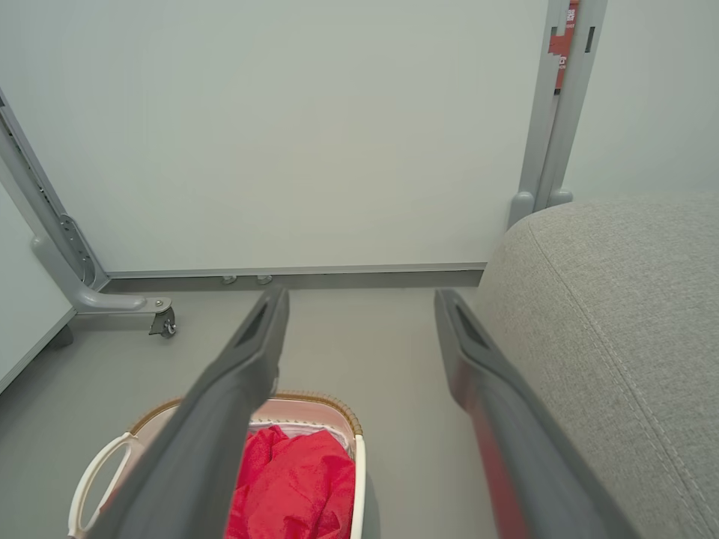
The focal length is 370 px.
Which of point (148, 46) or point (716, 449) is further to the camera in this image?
point (148, 46)

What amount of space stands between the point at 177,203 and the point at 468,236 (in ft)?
1.98

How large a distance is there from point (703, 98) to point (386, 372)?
0.69m

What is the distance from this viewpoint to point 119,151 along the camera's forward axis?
68.8 centimetres

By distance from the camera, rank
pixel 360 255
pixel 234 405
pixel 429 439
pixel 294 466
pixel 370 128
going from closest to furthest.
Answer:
pixel 234 405 < pixel 294 466 < pixel 429 439 < pixel 370 128 < pixel 360 255

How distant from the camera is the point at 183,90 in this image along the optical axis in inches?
24.35

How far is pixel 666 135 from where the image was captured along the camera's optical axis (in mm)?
618

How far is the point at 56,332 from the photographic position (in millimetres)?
712

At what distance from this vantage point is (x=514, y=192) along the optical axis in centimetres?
69.4

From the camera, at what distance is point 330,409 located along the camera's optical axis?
45.6 cm

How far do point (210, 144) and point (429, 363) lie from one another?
57.3cm

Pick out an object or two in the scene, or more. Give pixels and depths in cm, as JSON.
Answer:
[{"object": "clothing", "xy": [299, 482], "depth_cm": 38.7}]

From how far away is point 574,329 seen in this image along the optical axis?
302 millimetres

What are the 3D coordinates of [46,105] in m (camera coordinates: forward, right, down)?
(0.640, -0.582, -0.306)

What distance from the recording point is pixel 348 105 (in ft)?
2.04

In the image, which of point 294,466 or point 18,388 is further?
point 18,388

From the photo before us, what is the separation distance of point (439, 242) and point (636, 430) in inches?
21.98

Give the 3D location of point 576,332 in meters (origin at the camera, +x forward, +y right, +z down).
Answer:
(0.298, 0.174, 0.051)
